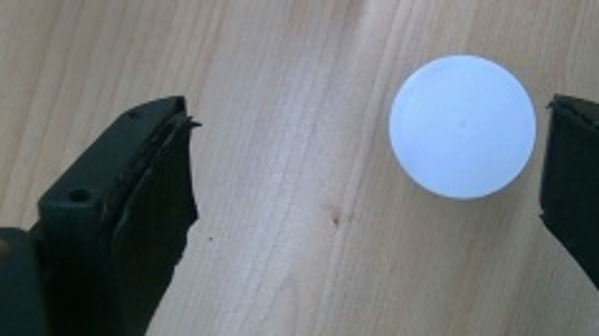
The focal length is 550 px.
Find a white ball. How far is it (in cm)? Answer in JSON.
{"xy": [461, 117], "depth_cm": 15.2}
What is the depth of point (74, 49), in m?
0.23
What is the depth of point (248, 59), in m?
0.22
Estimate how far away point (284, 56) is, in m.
0.22
